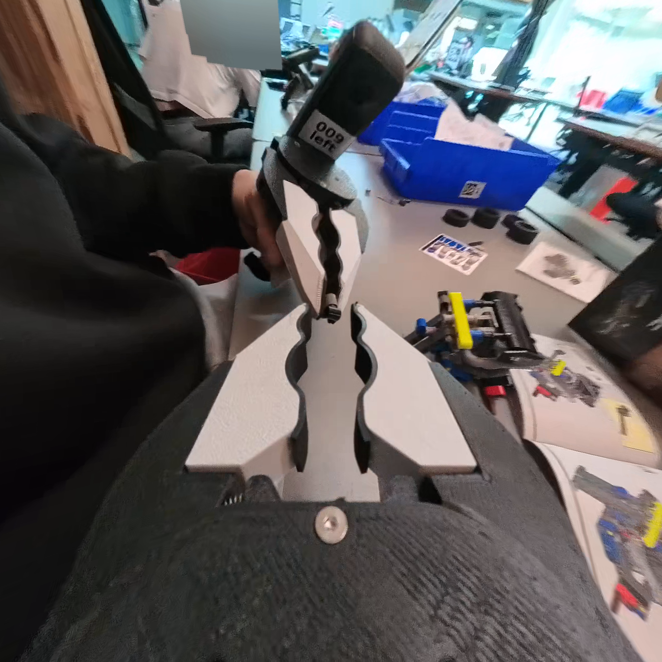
Tell me the distance from the viewpoint to the sticker sheet located at (454, 253).
416 mm.
nearer the camera? point (0, 316) or point (6, 192)
Point (0, 316).
Verify: point (288, 258) has smaller depth from the camera than point (391, 306). Yes or no?
Yes.
how far away is point (423, 365) from the camera in this shot
92 mm.
Okay, point (536, 618) versus point (205, 413): which one's closer to the camera?
Point (536, 618).
